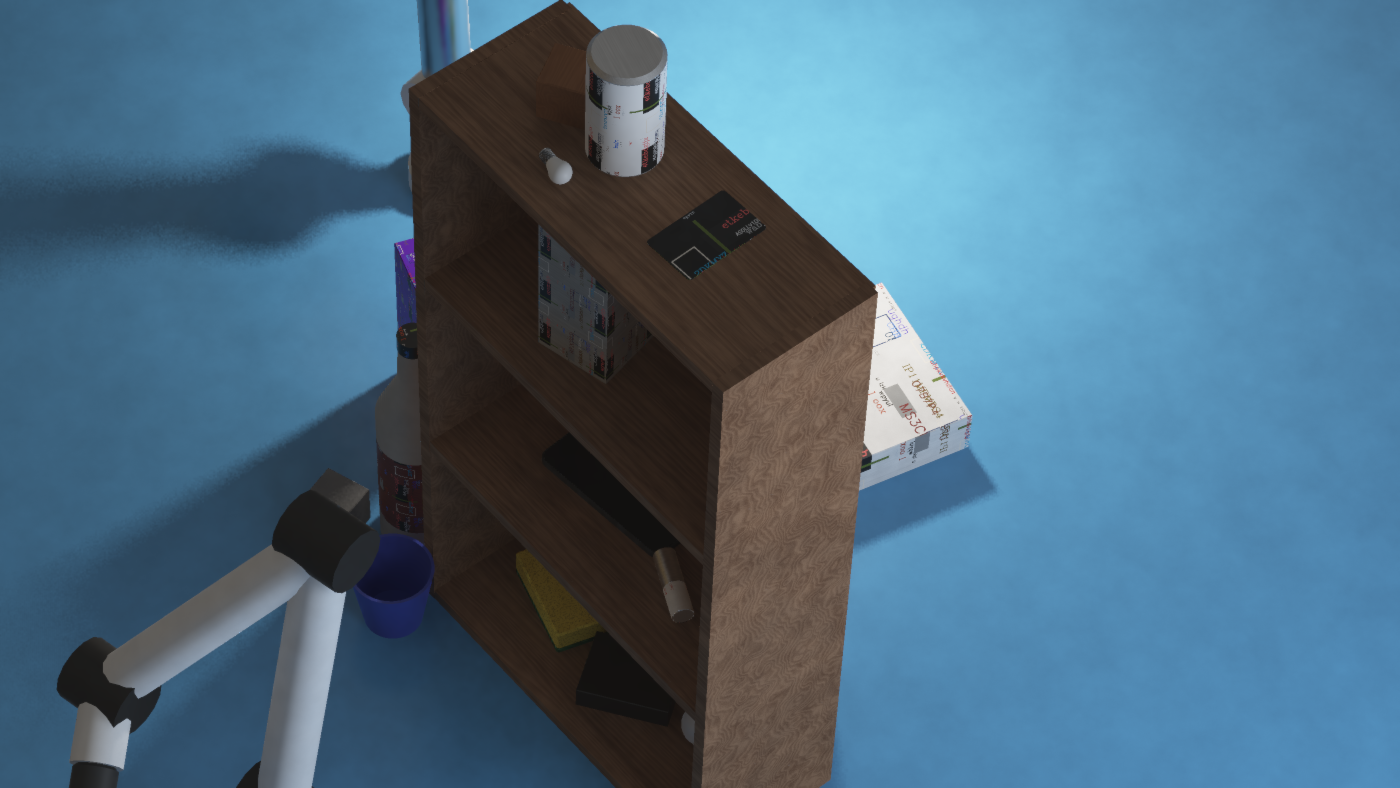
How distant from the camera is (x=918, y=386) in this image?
4392mm

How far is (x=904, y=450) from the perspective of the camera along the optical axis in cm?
436.1

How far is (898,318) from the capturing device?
444.4cm

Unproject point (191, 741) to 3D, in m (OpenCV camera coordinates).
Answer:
(-0.479, 0.328, 4.177)

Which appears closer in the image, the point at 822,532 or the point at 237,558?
the point at 822,532

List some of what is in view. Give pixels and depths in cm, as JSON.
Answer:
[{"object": "can", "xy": [625, 100], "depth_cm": 357.6}, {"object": "battery", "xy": [673, 585], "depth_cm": 396.8}]

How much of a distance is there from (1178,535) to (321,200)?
0.95 metres

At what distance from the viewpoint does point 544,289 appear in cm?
378.9

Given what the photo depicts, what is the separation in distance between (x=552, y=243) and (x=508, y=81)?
14.1 cm

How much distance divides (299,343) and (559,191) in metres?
0.88

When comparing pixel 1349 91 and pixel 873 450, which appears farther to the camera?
pixel 1349 91

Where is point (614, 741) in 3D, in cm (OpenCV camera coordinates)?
(-8.1, 32.7, 417.4)

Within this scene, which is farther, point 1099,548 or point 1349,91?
point 1349,91

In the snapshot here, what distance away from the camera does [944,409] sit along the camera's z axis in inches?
172.27

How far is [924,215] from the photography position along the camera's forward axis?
4596 mm

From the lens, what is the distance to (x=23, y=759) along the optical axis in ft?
13.64

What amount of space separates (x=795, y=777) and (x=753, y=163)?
79.2 centimetres

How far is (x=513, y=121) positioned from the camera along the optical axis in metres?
3.69
